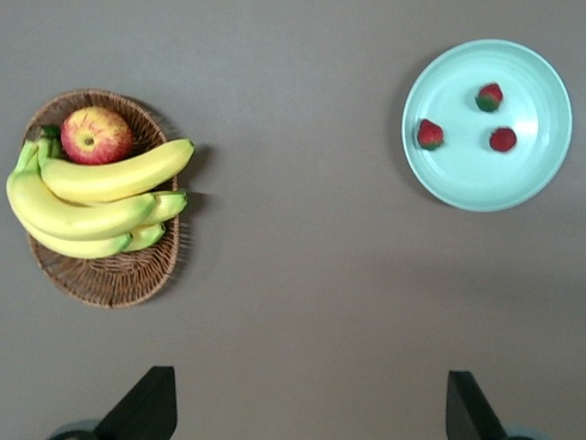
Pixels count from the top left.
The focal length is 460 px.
Q: I want to know how far the basket is from the camera.
[A] 182.8 centimeters [B] 62.3 centimeters [C] 106.7 centimeters [D] 36.3 centimeters
A: [B] 62.3 centimeters
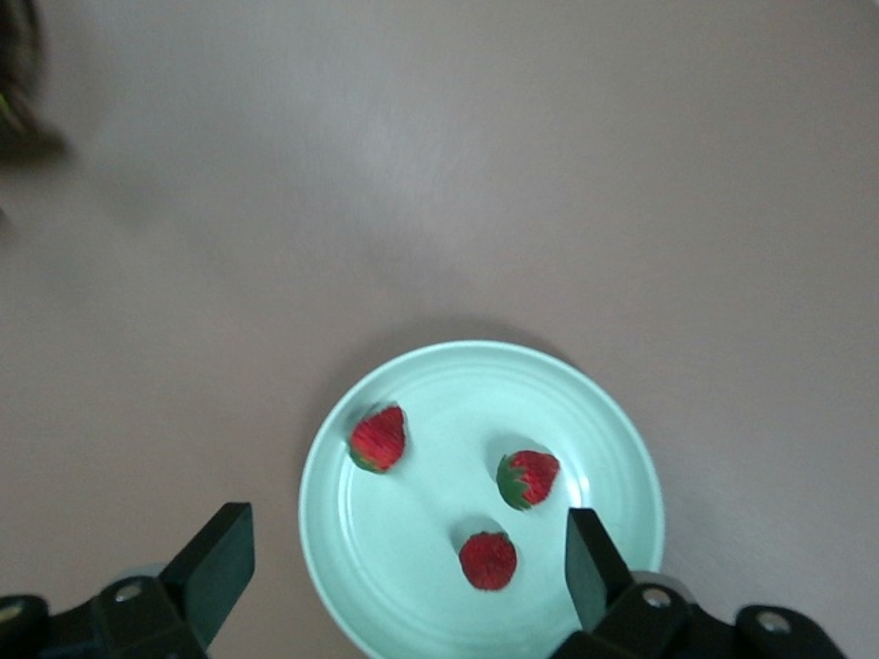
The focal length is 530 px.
Q: I want to know how far the plate is from the camera.
[A] 10.1 centimeters [B] 17.9 centimeters [C] 31.7 centimeters [D] 5.7 centimeters
A: [C] 31.7 centimeters
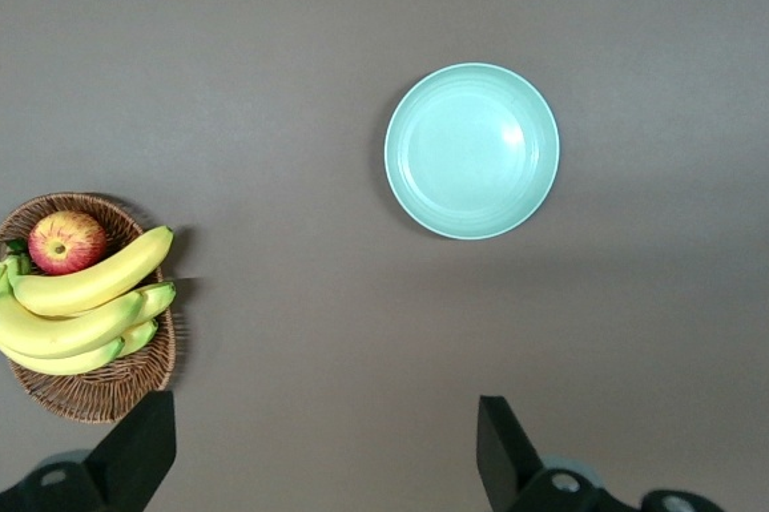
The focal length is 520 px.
Q: I want to know how far the basket is from the camera.
[A] 63.2 centimeters [B] 124.5 centimeters
A: [A] 63.2 centimeters
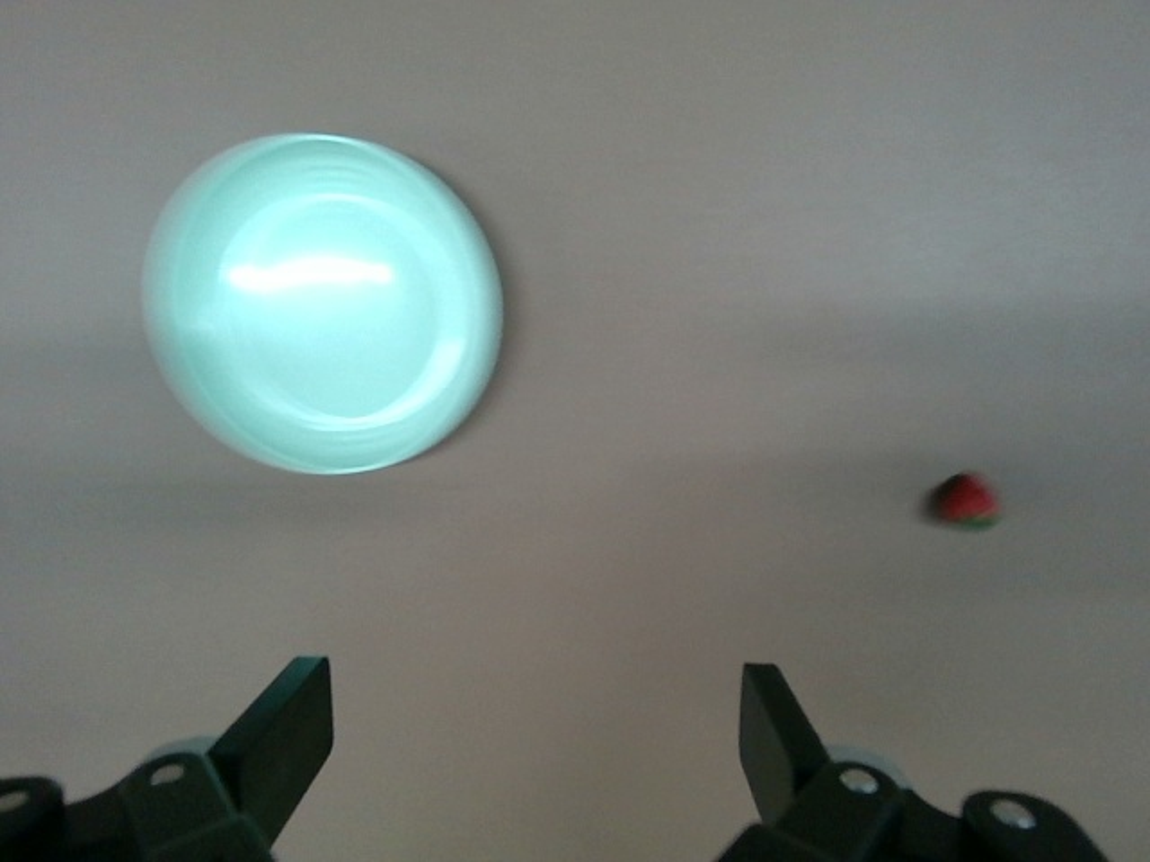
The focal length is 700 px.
Q: I want to know how far the plate is from the camera.
[A] 42.9 centimeters [B] 25.9 centimeters
A: [A] 42.9 centimeters
